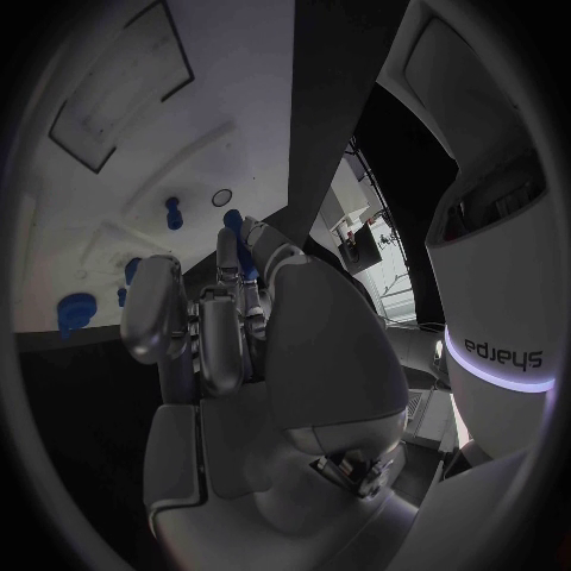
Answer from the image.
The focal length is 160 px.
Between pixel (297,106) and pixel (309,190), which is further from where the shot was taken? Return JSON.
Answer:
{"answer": "pixel (309,190)"}
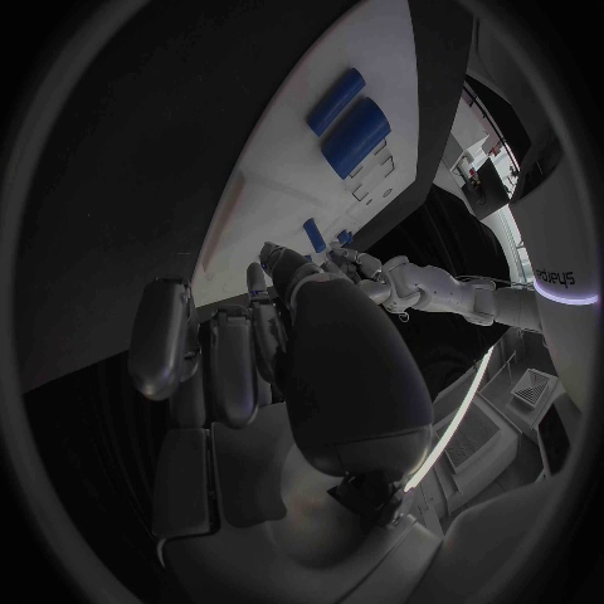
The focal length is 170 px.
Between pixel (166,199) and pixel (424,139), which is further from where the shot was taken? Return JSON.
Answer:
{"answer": "pixel (424,139)"}
